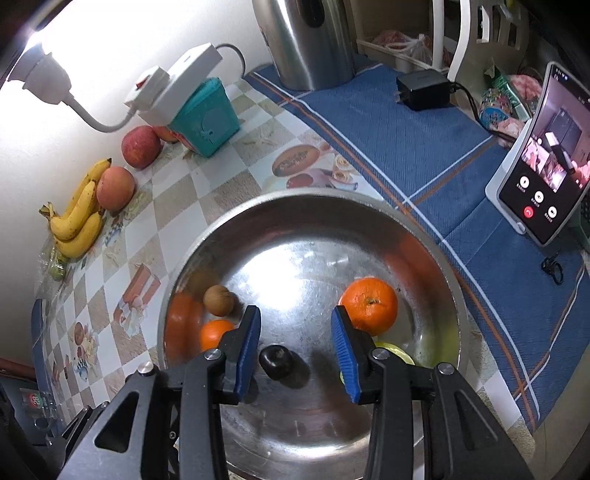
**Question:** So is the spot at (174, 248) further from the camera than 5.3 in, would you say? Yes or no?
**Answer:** Yes.

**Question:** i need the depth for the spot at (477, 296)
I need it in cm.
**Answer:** 13.8 cm.

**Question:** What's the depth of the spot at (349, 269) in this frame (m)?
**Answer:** 0.174 m.

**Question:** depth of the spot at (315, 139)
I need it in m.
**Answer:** 0.226 m.

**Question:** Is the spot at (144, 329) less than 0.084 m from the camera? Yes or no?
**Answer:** No.

